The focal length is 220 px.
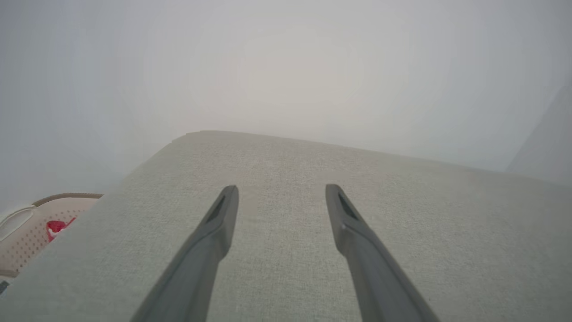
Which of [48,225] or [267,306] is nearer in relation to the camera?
[267,306]

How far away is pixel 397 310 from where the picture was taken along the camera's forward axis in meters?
0.051

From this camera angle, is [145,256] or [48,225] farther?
[48,225]

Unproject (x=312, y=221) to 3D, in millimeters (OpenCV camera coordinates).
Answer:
(34, 83, 271)

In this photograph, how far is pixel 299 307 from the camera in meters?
0.198

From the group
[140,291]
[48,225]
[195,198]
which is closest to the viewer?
[140,291]

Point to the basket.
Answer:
(27,233)

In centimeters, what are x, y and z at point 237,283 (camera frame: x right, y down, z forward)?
(-4.6, 12.5, 21.0)

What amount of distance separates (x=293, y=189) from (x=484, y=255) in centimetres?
23.9

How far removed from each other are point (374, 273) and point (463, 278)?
0.249 m

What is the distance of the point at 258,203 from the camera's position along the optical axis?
0.958 feet

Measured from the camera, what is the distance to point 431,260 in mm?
236

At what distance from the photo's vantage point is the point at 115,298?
186 mm

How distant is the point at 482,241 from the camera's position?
0.254 meters

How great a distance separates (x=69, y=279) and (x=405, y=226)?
0.364 metres

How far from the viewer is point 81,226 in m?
0.246

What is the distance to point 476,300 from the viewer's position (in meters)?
0.205

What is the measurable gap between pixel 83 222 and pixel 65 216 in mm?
482
